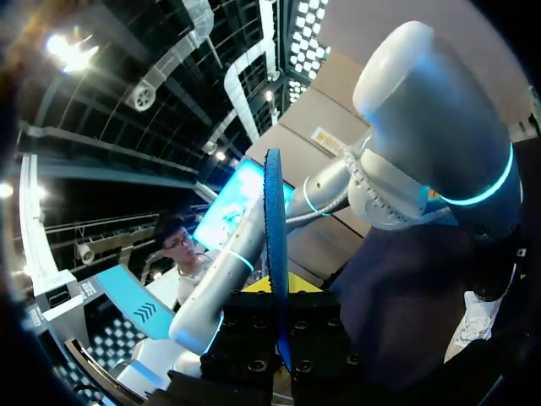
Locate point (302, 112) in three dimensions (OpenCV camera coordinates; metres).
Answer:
(0.261, -1.271, 2.134)

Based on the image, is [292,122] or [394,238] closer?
[394,238]

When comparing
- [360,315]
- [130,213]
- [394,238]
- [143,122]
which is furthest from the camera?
[130,213]

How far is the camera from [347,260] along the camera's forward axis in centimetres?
208.6

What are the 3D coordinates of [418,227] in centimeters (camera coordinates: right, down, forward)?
(53.9, 7.6, 55.2)

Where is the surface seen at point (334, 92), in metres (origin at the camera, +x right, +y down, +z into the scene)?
(0.718, -1.605, 2.030)

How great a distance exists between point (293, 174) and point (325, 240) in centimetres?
85.0

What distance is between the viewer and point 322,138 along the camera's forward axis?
2.145 m

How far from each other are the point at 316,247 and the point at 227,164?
8182 millimetres

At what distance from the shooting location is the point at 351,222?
1983 mm

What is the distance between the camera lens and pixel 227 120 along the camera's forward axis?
7.015 m

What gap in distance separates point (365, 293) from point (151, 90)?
22.090 feet

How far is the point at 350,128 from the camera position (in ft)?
7.075

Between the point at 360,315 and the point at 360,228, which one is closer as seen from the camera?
the point at 360,315

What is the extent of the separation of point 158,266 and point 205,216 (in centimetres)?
829.9

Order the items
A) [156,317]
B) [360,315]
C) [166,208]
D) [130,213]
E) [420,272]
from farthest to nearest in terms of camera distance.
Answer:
1. [166,208]
2. [130,213]
3. [156,317]
4. [360,315]
5. [420,272]

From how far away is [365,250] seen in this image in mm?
832

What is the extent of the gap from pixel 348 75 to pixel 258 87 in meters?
7.068

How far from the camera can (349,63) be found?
1493mm

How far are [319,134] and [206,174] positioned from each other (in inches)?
297.14

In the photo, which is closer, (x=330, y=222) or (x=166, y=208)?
(x=330, y=222)

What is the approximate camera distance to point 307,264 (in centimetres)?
220.2

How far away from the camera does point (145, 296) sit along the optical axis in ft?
5.596
